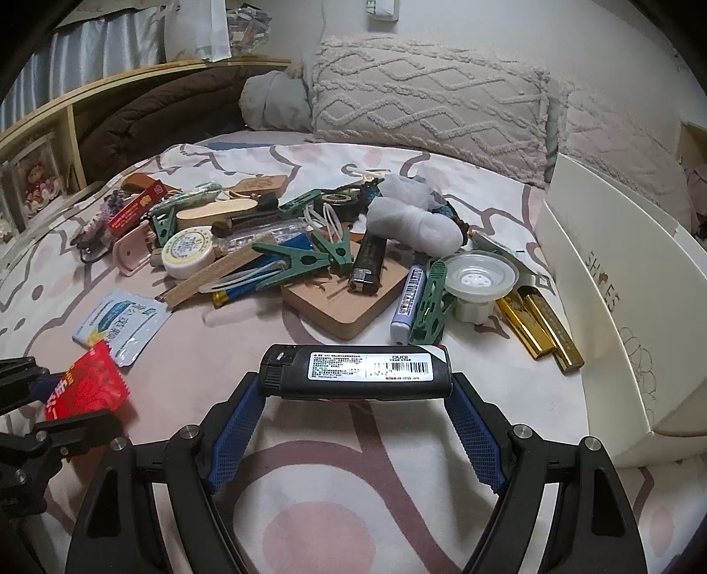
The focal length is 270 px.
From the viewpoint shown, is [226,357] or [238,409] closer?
[238,409]

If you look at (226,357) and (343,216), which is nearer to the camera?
(226,357)

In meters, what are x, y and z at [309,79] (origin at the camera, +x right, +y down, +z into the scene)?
(-0.144, -0.690, 0.618)

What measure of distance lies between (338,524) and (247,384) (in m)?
0.070

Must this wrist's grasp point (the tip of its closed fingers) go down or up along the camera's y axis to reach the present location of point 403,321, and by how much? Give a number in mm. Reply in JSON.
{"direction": "up", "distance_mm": 27}

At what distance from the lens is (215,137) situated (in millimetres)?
692

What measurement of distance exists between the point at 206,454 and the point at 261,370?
4.8cm

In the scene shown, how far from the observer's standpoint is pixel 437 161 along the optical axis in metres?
0.353

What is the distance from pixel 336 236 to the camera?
210 mm

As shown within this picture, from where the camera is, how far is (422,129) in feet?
1.885

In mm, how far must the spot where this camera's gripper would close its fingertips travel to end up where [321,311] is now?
48

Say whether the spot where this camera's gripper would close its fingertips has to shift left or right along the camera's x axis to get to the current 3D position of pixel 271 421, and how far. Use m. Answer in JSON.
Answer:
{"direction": "left", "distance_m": 0.042}

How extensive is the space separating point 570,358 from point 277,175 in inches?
17.09

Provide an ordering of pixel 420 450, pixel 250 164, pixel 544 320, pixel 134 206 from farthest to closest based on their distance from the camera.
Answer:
pixel 250 164
pixel 134 206
pixel 544 320
pixel 420 450

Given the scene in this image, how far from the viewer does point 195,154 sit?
0.442 m

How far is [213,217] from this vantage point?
0.233 m

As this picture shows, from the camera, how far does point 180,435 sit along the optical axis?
66 millimetres

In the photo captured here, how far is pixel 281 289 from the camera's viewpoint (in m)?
0.176

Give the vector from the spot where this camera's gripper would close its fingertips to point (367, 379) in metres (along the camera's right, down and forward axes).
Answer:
(0.004, -0.007, -0.026)

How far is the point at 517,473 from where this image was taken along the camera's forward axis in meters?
0.053

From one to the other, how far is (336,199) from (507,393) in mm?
223

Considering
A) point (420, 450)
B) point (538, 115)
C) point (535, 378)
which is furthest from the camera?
point (538, 115)

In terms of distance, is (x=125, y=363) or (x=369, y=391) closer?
(x=369, y=391)

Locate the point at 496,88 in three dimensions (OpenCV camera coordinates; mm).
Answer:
(360, -553, 466)

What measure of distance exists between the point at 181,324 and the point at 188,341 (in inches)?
0.79

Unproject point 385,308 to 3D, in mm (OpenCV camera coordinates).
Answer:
(19, 3, 177)

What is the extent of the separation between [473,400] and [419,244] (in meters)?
0.115
